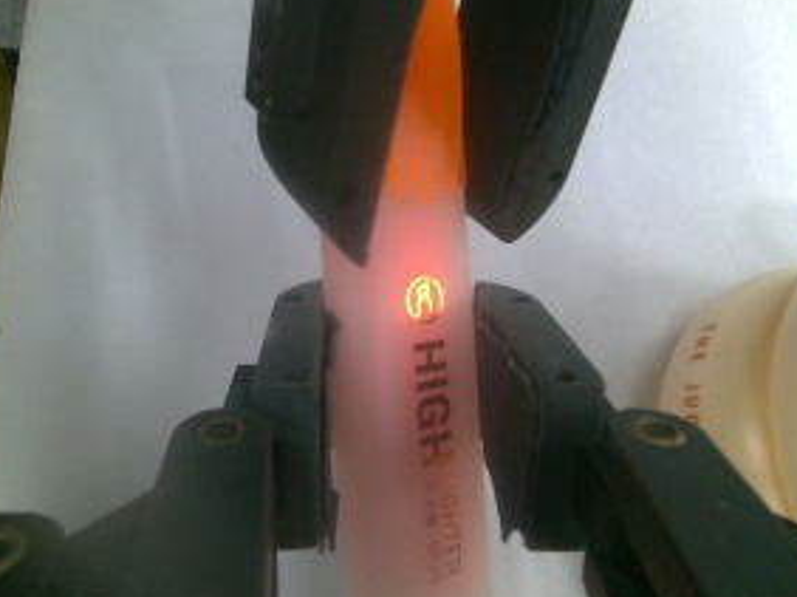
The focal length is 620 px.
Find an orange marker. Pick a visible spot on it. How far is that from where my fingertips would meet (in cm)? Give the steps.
Where the fingertips would meet: at (395, 329), depth ≈ 11.2 cm
Orange marker: at (399, 301), depth ≈ 7.2 cm
Ahead = object depth - fingertip depth = 7.2 - 11.2 = -4.0 cm
Right of the fingertips ≈ -0.3 cm
Down from the fingertips ≈ -0.6 cm
Distance = sqrt(ahead^2 + right^2 + down^2) = sqrt((-4.0)^2 + (-0.3)^2 + (-0.6)^2) = 4.1 cm
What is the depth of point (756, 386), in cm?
12.4
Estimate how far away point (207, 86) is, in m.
0.158
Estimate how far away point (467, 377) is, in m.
0.077
